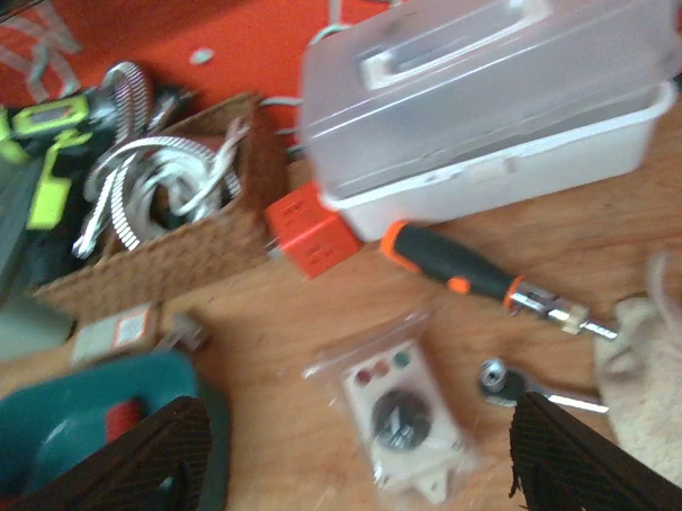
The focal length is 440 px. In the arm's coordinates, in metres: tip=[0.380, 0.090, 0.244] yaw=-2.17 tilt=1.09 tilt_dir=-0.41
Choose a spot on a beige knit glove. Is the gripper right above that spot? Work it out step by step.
Beige knit glove: pixel (658, 371)
Spot straight below the gripper: (489, 505)
Error right in the image ≈ 0.110 m
Error up in the image ≈ 0.063 m
Image right, in the arm's axes = (cos(yaw), sin(yaw)) = (cos(-2.17), sin(-2.17)) = (-0.564, -0.826)
Image up, in the arm's axes = (-sin(yaw), cos(yaw)) = (0.826, -0.564)
Move = error right × image right + error up × image up = 0.110 × (-0.564, -0.826) + 0.063 × (0.826, -0.564) = (-0.010, -0.126) m
Goal = tip + move = (0.380, 0.090) + (-0.010, -0.126) = (0.370, -0.036) m
Distance to move = √((-0.010)² + (-0.126)²) = 0.126 m
Lined up (within 0.02 m)? 0.126 ≥ 0.02, so no
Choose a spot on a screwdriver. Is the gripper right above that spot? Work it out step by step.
Screwdriver: pixel (423, 251)
Spot straight below the gripper: (489, 505)
Error right in the image ≈ -0.021 m
Error up in the image ≈ 0.177 m
Image right, in the arm's axes = (cos(yaw), sin(yaw)) = (cos(-2.17), sin(-2.17)) = (-0.564, -0.826)
Image up, in the arm's axes = (-sin(yaw), cos(yaw)) = (0.826, -0.564)
Move = error right × image right + error up × image up = -0.021 × (-0.564, -0.826) + 0.177 × (0.826, -0.564) = (0.158, -0.082) m
Goal = tip + move = (0.380, 0.090) + (0.158, -0.082) = (0.538, 0.008) m
Distance to move = √(0.158² + (-0.082)²) = 0.178 m
Lined up (within 0.02 m)? 0.178 ≥ 0.02, so no
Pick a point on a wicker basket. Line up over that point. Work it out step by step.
Wicker basket: pixel (206, 251)
Spot straight below the gripper: (489, 505)
Error right in the image ≈ -0.221 m
Error up in the image ≈ 0.210 m
Image right, in the arm's axes = (cos(yaw), sin(yaw)) = (cos(-2.17), sin(-2.17)) = (-0.564, -0.826)
Image up, in the arm's axes = (-sin(yaw), cos(yaw)) = (0.826, -0.564)
Move = error right × image right + error up × image up = -0.221 × (-0.564, -0.826) + 0.210 × (0.826, -0.564) = (0.298, 0.064) m
Goal = tip + move = (0.380, 0.090) + (0.298, 0.064) = (0.678, 0.154) m
Distance to move = √(0.298² + 0.064²) = 0.305 m
Lined up before moving (within 0.02 m)? 0.305 ≥ 0.02, so no
